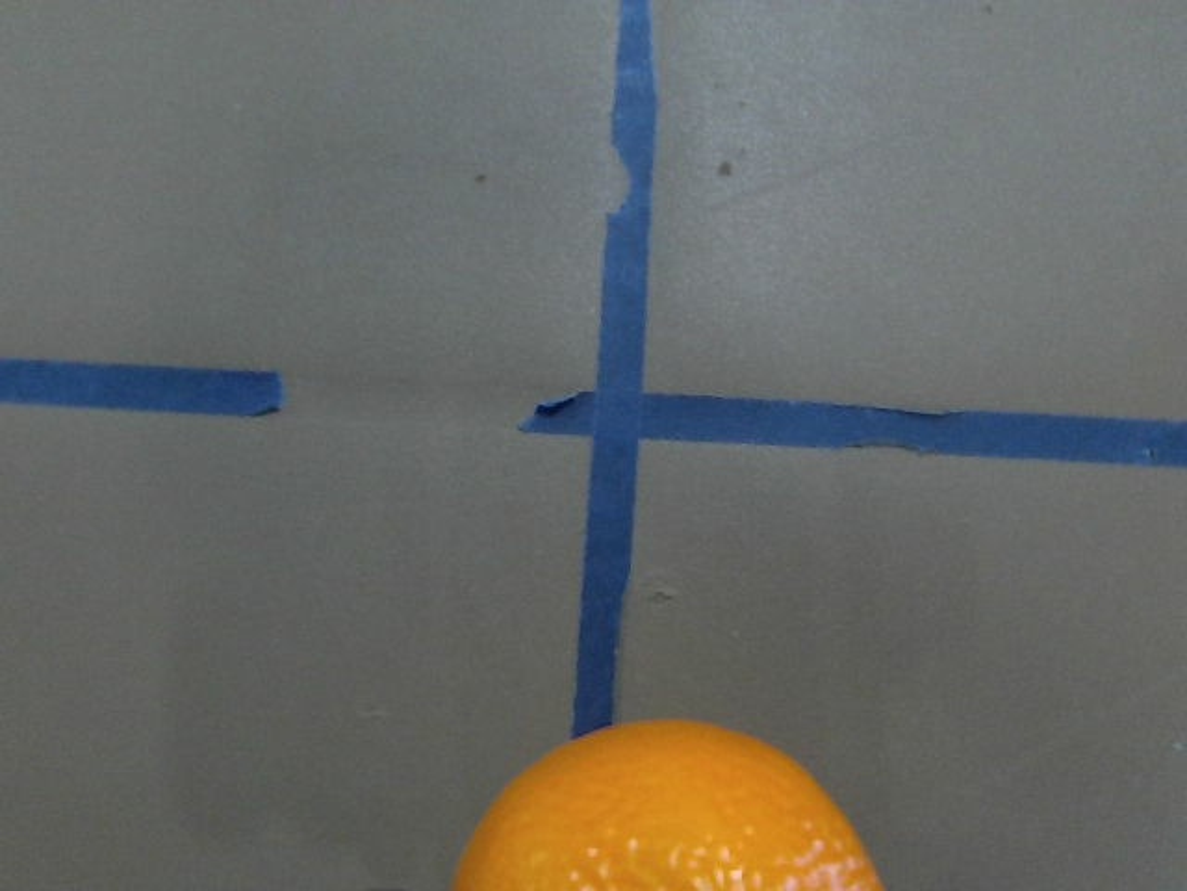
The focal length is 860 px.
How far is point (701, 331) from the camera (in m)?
0.187
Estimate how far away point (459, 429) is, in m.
0.183
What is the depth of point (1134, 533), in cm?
18.0
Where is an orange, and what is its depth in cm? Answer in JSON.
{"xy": [650, 806], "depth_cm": 12.7}
